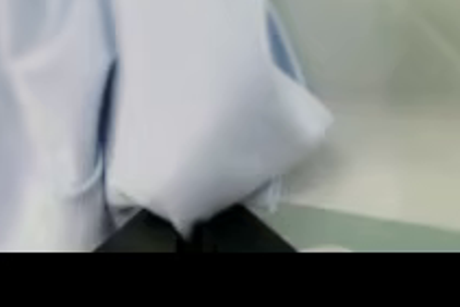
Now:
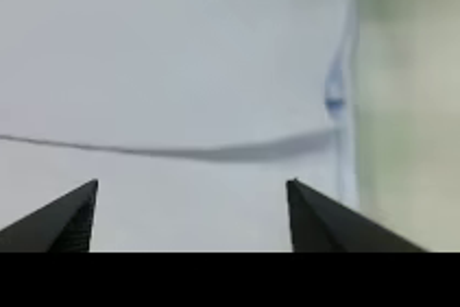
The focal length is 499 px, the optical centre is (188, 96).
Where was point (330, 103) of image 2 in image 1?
out of view
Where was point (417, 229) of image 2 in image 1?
out of view
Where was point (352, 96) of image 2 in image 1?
out of view
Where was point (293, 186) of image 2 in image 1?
on the gripper
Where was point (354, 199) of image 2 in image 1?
out of view
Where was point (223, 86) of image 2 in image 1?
out of view
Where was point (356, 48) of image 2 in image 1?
out of view
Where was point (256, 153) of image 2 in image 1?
out of view
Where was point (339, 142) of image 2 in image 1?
out of view
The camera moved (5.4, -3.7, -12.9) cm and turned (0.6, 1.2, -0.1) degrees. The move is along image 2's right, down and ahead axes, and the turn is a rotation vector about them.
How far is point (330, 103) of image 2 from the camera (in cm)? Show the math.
Match in image 1: out of view, so can't triangulate
Estimated depth ≈ 22.4 cm
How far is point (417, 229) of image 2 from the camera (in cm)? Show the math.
Match in image 1: out of view, so can't triangulate
Estimated depth ≈ 22.1 cm
